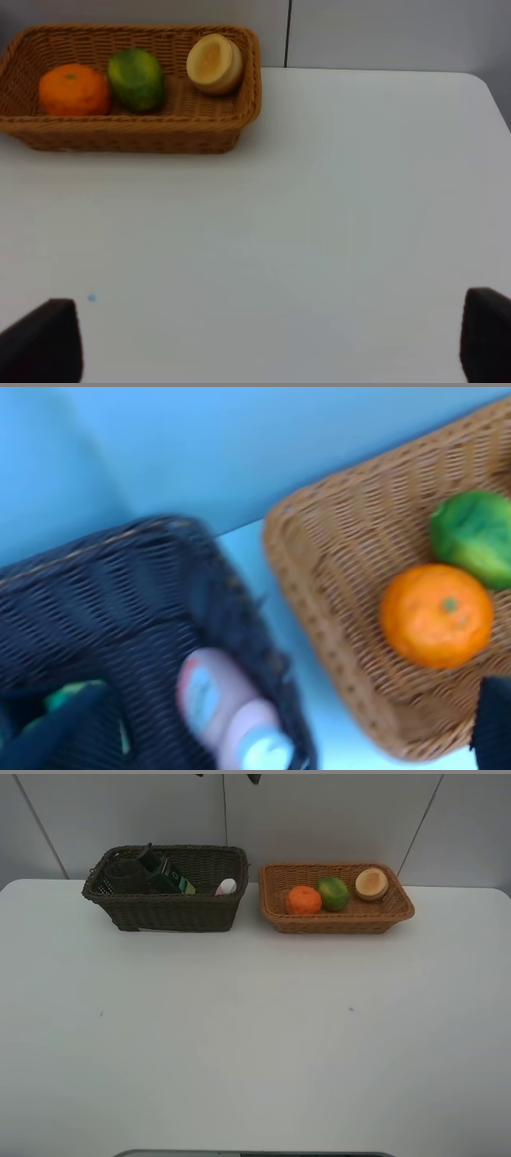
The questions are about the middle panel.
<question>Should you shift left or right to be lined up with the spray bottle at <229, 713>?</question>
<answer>left</answer>
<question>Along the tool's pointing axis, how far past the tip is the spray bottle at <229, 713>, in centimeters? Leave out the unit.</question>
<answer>14.1</answer>
